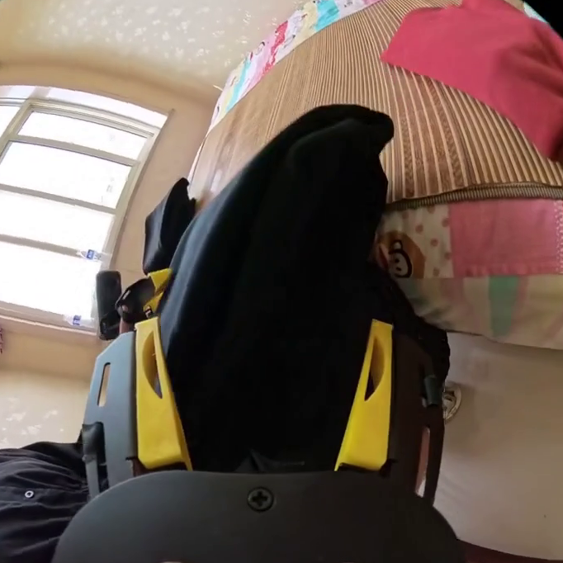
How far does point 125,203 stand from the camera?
4.423ft

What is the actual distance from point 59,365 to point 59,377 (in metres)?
0.081

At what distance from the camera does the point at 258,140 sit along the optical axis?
56.8cm

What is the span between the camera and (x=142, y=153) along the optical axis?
149.0cm

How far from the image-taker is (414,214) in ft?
0.696

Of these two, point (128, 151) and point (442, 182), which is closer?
point (442, 182)

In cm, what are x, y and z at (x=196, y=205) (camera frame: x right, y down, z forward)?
(-33.1, -31.5, 87.5)

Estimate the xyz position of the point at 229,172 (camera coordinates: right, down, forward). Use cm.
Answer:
(-15.4, -33.9, 67.2)

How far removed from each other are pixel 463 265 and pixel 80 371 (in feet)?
5.888

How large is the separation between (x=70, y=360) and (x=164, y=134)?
5.679 feet

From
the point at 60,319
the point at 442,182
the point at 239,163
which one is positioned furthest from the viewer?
the point at 60,319

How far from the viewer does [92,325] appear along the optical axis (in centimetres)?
119.8

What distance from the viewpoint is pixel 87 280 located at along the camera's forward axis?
1.244 m

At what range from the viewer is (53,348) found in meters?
0.958

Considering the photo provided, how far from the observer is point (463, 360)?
54.8 cm

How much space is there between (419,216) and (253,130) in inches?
23.76

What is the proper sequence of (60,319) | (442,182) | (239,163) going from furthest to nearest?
1. (60,319)
2. (239,163)
3. (442,182)

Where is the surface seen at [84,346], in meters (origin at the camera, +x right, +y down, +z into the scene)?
(-1.261, 0.365, 1.101)

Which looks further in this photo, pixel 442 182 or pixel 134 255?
pixel 134 255

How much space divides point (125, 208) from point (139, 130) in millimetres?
813

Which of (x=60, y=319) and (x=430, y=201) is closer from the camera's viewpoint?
(x=430, y=201)

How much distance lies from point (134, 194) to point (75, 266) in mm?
642

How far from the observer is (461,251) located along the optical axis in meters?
0.184
